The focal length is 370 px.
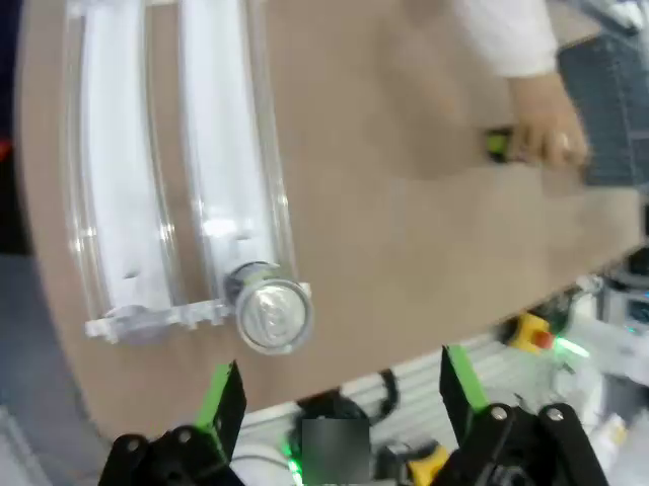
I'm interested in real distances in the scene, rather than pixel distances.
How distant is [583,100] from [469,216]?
1.209ft

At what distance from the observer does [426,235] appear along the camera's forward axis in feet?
1.521

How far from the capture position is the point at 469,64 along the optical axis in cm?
47.1

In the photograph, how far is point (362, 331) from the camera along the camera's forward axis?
1.453ft

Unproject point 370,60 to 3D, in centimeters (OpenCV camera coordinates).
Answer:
(4.9, -25.5, 41.3)

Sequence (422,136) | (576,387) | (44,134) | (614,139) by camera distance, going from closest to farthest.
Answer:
(44,134)
(422,136)
(614,139)
(576,387)

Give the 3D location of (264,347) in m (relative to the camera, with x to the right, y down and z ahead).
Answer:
(-0.048, 0.061, 0.251)

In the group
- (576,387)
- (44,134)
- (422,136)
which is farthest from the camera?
(576,387)

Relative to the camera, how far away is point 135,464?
86 mm

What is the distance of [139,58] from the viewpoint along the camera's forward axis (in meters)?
0.311

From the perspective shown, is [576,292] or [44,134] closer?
[44,134]

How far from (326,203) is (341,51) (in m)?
0.192

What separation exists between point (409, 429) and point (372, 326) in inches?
13.47

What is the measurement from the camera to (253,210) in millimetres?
375

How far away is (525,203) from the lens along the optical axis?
0.531 m

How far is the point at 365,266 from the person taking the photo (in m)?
0.436

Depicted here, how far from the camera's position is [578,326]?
0.760 metres

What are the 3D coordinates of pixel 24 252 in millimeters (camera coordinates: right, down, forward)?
(-772, -24, 692)

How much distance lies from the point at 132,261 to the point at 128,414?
0.590 ft

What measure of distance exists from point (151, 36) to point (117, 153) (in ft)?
0.449

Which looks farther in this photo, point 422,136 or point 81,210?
point 422,136

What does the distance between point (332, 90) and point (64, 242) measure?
344 millimetres

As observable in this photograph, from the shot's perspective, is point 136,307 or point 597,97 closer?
point 136,307
